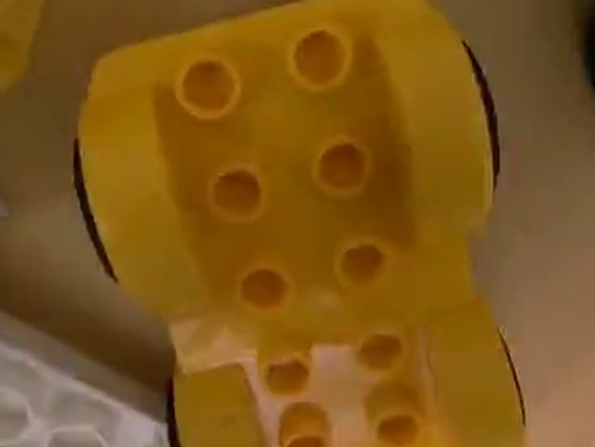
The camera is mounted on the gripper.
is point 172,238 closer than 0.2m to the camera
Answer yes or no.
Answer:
yes
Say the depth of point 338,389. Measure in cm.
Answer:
11.0cm
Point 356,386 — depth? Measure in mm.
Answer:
110mm
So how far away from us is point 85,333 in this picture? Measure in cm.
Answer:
12.7cm
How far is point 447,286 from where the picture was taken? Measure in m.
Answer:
0.107m
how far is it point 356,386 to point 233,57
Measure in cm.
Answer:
5.7cm
